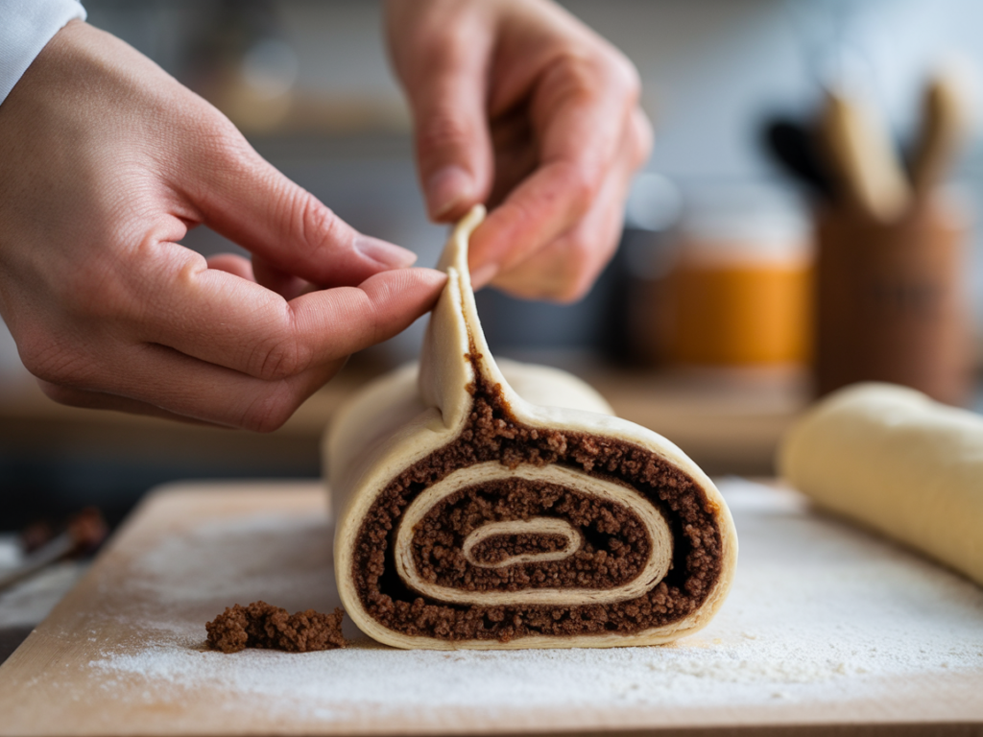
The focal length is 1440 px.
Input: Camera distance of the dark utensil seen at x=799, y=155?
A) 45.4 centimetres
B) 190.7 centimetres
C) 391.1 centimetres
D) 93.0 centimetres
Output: D)
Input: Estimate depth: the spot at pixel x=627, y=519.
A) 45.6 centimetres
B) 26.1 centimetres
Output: A)
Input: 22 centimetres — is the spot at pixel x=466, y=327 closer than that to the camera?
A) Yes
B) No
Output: B)
